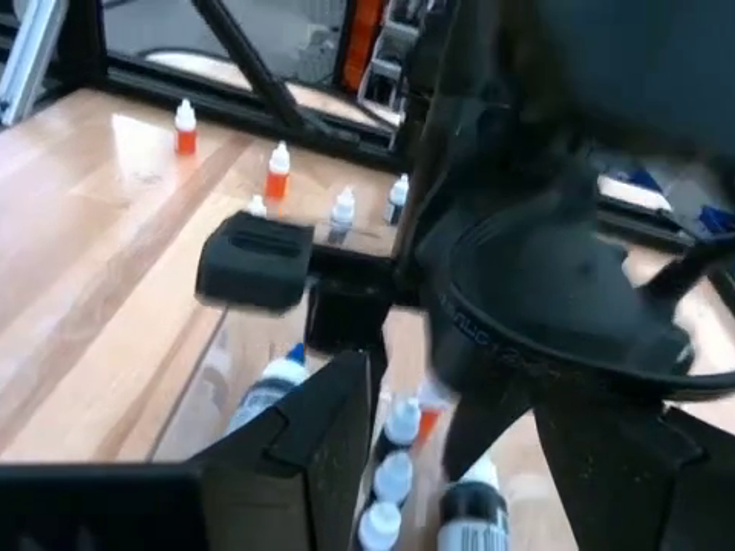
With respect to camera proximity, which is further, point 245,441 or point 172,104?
point 172,104

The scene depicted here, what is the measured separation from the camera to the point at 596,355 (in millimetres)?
102

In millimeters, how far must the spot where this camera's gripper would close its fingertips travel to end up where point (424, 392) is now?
181

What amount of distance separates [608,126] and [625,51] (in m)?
0.014

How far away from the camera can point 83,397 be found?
0.874 feet

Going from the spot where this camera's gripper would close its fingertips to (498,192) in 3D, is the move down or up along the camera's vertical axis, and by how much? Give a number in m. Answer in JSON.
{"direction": "up", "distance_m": 0.044}

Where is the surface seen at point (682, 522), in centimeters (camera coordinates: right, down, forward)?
(3.7, 2.9, 5.5)

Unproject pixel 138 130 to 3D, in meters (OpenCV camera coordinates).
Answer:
(-0.216, -0.138, 0.487)

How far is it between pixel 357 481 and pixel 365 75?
7.419 ft

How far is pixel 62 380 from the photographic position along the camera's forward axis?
0.271m

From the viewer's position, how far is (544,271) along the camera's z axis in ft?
0.369

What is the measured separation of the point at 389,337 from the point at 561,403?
26.3 cm

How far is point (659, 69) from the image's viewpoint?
80mm

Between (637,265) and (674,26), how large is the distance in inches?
19.62

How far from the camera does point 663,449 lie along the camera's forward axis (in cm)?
5.9

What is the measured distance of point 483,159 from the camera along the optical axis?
0.484ft

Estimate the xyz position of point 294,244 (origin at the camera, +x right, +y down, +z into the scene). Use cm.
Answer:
(-2.2, -1.0, 15.5)

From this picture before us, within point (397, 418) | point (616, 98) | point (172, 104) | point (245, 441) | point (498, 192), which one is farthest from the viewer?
point (172, 104)

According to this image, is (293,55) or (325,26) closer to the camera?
(325,26)

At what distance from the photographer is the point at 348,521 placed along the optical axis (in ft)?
0.270

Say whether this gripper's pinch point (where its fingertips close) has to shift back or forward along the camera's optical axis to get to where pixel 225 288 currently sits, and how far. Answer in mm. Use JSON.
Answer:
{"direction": "forward", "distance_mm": 45}

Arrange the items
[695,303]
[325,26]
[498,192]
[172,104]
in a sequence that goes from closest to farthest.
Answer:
1. [498,192]
2. [695,303]
3. [172,104]
4. [325,26]

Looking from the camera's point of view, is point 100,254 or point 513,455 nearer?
point 513,455

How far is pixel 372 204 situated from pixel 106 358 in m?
0.275

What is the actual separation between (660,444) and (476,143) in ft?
0.348

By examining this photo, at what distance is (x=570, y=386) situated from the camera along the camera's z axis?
8.3cm

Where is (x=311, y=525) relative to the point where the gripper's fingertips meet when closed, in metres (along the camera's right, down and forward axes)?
(-0.025, 0.012, -0.045)
